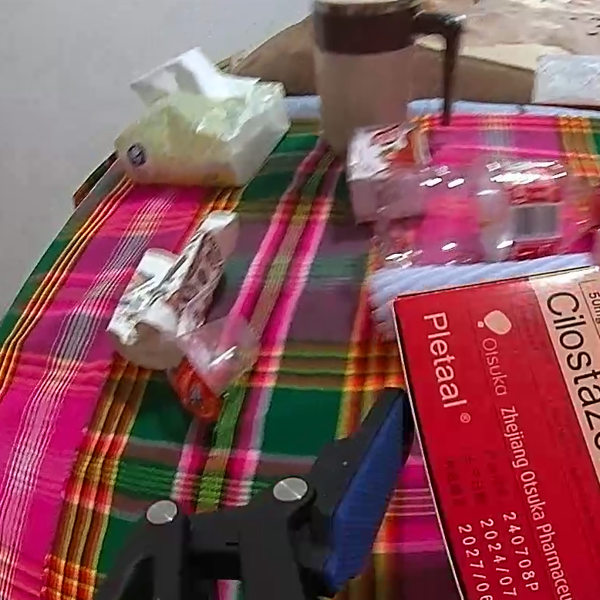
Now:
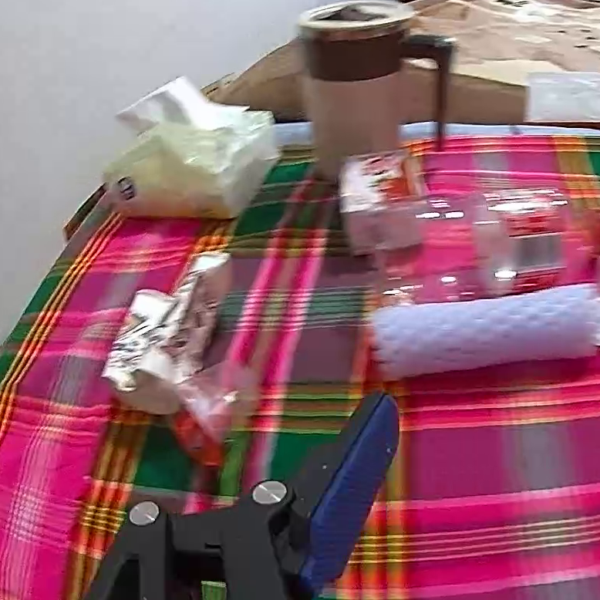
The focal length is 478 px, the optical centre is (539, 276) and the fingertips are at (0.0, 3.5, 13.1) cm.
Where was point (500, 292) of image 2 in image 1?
[497, 258]
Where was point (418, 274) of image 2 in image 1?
[419, 240]
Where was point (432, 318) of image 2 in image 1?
[430, 281]
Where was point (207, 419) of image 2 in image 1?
[206, 372]
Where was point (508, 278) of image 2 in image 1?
[506, 246]
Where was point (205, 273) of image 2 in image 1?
[211, 232]
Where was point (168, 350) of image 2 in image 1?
[172, 304]
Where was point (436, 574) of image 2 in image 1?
[425, 530]
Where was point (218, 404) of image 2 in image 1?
[218, 359]
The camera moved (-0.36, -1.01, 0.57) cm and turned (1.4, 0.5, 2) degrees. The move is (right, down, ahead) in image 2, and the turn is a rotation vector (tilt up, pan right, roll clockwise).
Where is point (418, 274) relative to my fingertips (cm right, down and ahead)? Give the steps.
Same point in image 1: (419, 240)
Lens distortion: small
Without the rotation = (419, 240) rotated by (-1.4, -0.5, -2) degrees = (414, 256)
Shift in y = 256 − 274 = -18 px
Pixels from centre = 256 − 276 = -20 px
Depth = (focal length × move down − pixels from centre × move ahead) ÷ shift = (478 × (-1.01) − (-20) × 0.57) ÷ (-18) = (-482.78 − (-11.4)) ÷ (-18) = -471.38 ÷ (-18) = 26.2 cm
Right of the camera ≈ -6.8 cm
Down from the camera ≈ -0.1 cm
From the fingertips = (right, down, depth) − fingertips = (-6.8, -0.1, 26.2) − (0.0, 3.5, 13.1) = (-6.8, -3.6, 13.1) cm
Would closing now pinch that exact spot? no
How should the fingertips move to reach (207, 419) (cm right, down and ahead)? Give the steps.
Same point in image 1: (206, 372)
Lens distortion: too large to triangulate
Depth by eye ≈ 15.3 cm
Right of the camera ≈ -13.5 cm
Down from the camera ≈ 5.8 cm
From the fingertips = (right, down, depth) − fingertips = (-13.5, 5.8, 15.3) − (0.0, 3.5, 13.1) = (-13.5, 2.3, 2.2) cm
Would closing now pinch that exact spot? no
